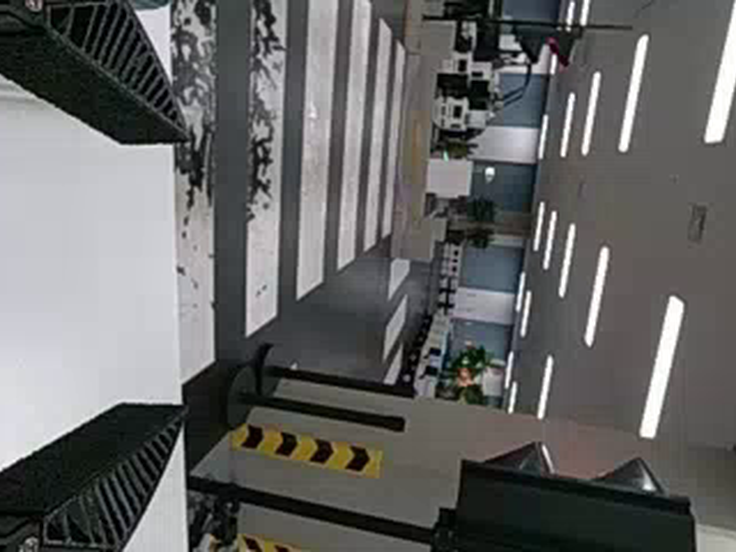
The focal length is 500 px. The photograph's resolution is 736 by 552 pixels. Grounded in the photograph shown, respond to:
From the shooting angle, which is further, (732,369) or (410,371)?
(410,371)

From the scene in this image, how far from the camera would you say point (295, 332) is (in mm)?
3394

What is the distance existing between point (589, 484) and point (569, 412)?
579.8 cm

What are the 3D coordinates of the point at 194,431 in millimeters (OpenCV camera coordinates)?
(-779, 698, 2233)

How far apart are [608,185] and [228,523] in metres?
5.958

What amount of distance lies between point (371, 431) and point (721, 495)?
67.97 inches

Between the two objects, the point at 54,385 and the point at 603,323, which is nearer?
the point at 54,385

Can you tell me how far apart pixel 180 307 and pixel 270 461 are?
109.7cm

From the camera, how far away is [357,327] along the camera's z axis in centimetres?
532.7

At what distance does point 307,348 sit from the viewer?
370.1cm

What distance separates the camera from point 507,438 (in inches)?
110.30

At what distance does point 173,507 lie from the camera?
28.15 inches

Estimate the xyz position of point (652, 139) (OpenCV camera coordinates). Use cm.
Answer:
(280.9, -135.6, 490.2)

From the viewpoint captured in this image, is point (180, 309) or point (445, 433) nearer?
point (180, 309)

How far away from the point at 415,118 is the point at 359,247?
281.5cm

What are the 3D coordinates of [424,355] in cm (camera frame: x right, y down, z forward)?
(115.4, 162.4, 1023.4)

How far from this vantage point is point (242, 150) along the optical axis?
2354 millimetres

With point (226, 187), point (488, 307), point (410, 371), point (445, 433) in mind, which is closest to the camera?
point (226, 187)

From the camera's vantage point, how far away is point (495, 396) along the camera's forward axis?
496.58 inches

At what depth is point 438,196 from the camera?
9.306 metres

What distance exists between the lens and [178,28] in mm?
1774

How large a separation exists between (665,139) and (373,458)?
4.007 m

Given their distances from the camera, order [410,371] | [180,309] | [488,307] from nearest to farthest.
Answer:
[180,309], [410,371], [488,307]
